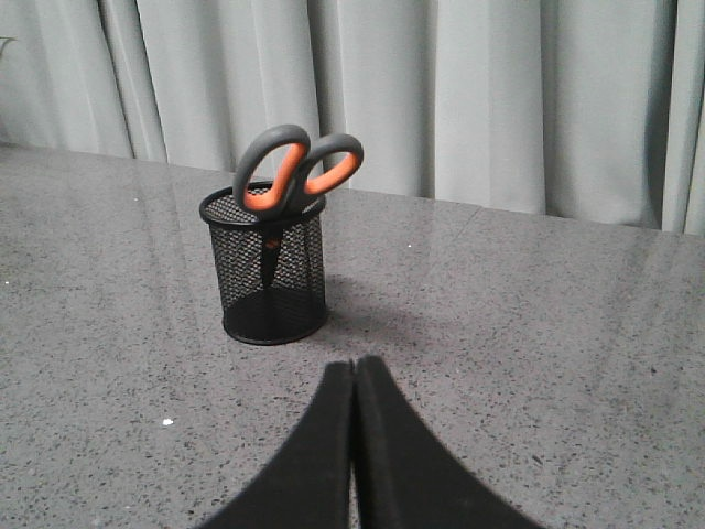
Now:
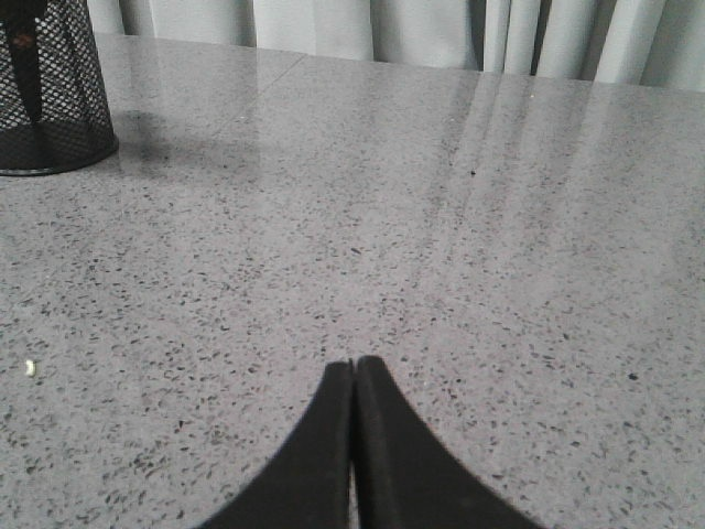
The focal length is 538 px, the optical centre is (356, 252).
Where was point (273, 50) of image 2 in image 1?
[450, 202]
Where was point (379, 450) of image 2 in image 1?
on the gripper
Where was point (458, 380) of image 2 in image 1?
out of view
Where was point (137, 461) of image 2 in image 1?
out of view
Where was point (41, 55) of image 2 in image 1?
[282, 253]
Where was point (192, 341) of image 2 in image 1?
out of view
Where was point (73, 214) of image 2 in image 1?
[299, 389]
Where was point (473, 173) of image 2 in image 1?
[653, 370]
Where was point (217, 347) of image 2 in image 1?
out of view
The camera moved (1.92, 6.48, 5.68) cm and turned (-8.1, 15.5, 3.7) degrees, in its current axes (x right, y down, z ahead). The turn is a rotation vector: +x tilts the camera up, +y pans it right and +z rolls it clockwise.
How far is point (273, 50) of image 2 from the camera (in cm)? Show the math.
Match in image 1: (450, 202)
Lens distortion: small
With the camera's turn undone = (450, 202) rotated by (8.1, -15.5, -3.7) degrees = (298, 123)
Parallax in y = 123 - 50 = 73 px
Pixels from centre = 123 - 252 = -129 px
Depth = (focal length * move down - pixels from centre * move ahead) / parallax = (538 * 6.48 - (-129) * 5.68) / 73 = (3486.24 - (-732.72)) / 73 = 4218.96 / 73 = 57.8 cm
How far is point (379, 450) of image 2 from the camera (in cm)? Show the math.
Match in image 1: it moves with the camera, so can't triangulate
Estimated depth: about 7.8 cm
